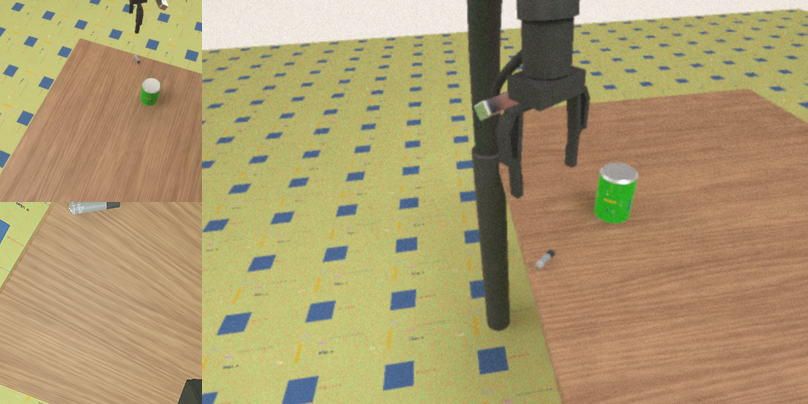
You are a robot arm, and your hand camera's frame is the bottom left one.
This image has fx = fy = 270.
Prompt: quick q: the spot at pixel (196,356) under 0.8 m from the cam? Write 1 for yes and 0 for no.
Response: 1

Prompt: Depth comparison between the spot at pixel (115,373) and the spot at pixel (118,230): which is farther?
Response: spot at pixel (115,373)

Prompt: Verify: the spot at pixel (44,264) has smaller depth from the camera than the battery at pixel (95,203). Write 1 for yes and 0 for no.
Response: 0

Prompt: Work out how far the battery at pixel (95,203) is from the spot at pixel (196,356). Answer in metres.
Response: 0.28

